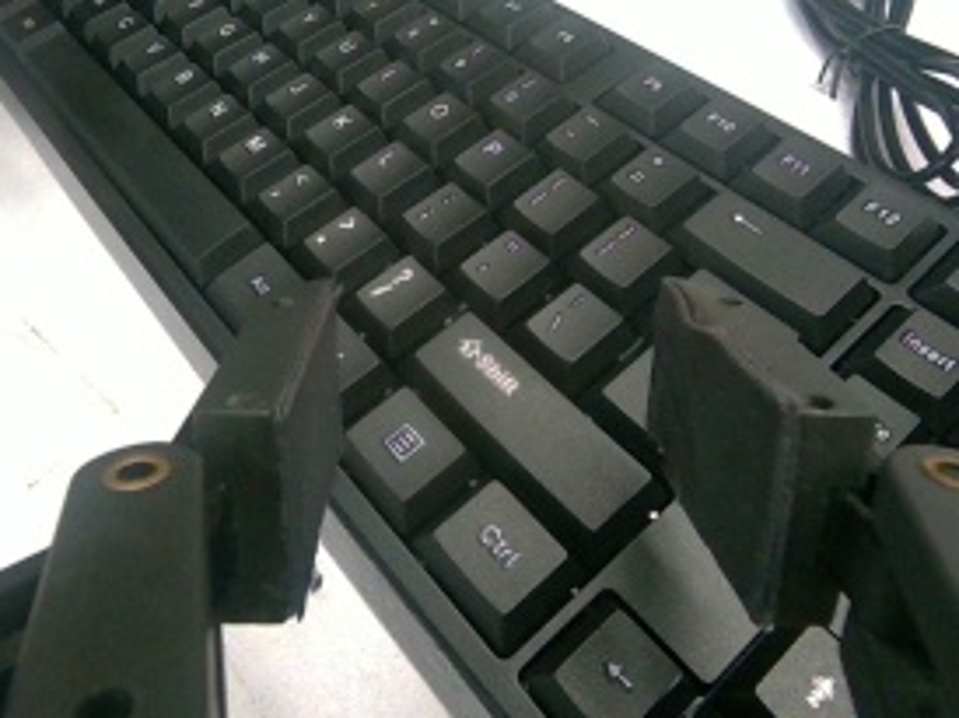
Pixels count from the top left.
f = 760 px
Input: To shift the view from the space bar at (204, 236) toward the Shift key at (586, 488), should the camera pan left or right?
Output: right
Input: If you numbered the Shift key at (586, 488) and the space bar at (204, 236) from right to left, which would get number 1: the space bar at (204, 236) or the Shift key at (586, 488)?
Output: the Shift key
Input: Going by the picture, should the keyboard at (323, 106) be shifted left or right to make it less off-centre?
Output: right
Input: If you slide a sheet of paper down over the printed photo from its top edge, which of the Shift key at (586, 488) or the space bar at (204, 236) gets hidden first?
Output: the space bar
